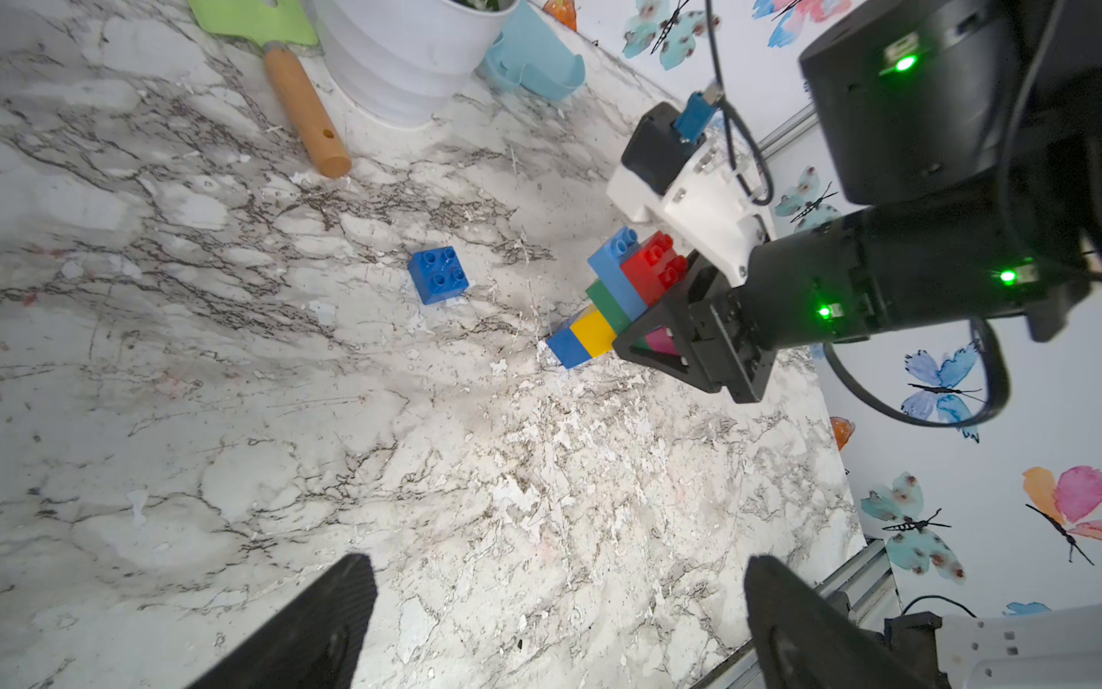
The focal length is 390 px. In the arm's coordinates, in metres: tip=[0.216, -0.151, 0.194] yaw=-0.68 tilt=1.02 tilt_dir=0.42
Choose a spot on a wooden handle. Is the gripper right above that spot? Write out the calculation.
Wooden handle: pixel (284, 70)
Spot straight below the gripper: (377, 543)
Gap right in the picture ~ -0.107 m
Gap up in the picture ~ 0.269 m
Picture right, in the arm's axes = (cos(yaw), sin(yaw)) = (cos(-0.68), sin(-0.68)) = (0.778, -0.629)
Picture up, in the arm's axes = (-sin(yaw), cos(yaw)) = (0.629, 0.778)
Move = gap right * picture right + gap up * picture up = -0.107 * (0.778, -0.629) + 0.269 * (0.629, 0.778) = (0.086, 0.277) m
New position = tip + move = (0.216, -0.151) + (0.086, 0.277) = (0.302, 0.126) m
Distance to move = sqrt(0.086**2 + 0.277**2) = 0.290 m
Lined up (within 0.02 m)? 0.290 >= 0.02, so no
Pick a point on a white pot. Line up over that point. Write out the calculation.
White pot: pixel (403, 49)
Spot straight below the gripper: (377, 543)
Gap right in the picture ~ -0.047 m, after correcting for the viewing angle (in raw pixels, the point is right of the landing spot)
Gap up in the picture ~ 0.272 m
Picture right, in the arm's axes = (cos(yaw), sin(yaw)) = (cos(-0.68), sin(-0.68)) = (0.778, -0.629)
Picture up, in the arm's axes = (-sin(yaw), cos(yaw)) = (0.629, 0.778)
Move = gap right * picture right + gap up * picture up = -0.047 * (0.778, -0.629) + 0.272 * (0.629, 0.778) = (0.135, 0.241) m
New position = tip + move = (0.216, -0.151) + (0.135, 0.241) = (0.351, 0.090) m
Distance to move = sqrt(0.135**2 + 0.241**2) = 0.276 m
Lined up to begin with (within 0.02 m)? 0.276 >= 0.02, so no
